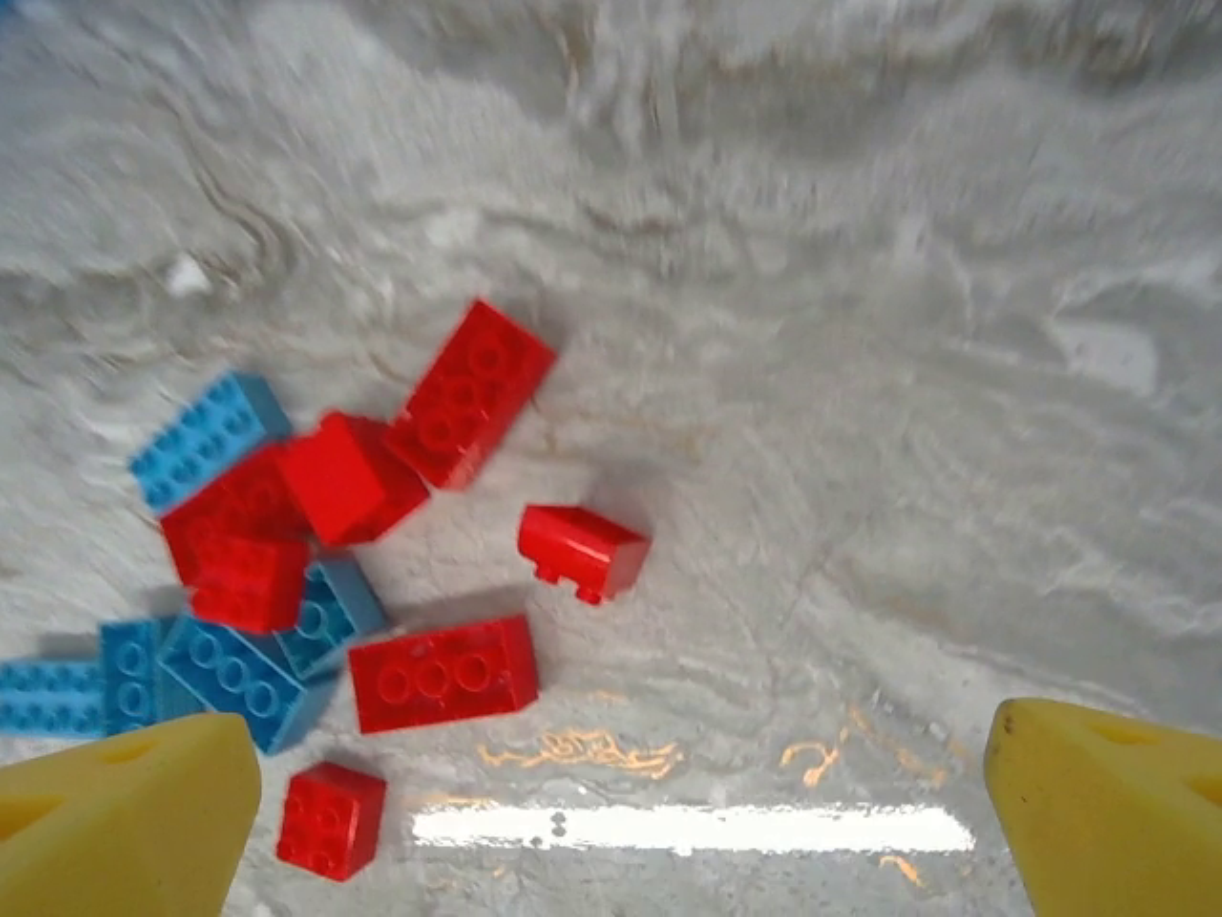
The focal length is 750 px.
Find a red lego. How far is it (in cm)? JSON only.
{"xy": [455, 419], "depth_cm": 26.8}
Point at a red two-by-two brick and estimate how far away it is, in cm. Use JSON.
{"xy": [333, 803], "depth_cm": 27.3}
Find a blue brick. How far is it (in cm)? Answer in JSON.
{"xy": [235, 419], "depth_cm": 29.1}
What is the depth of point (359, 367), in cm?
30.4
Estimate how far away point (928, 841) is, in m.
0.23
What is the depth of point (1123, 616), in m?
0.22
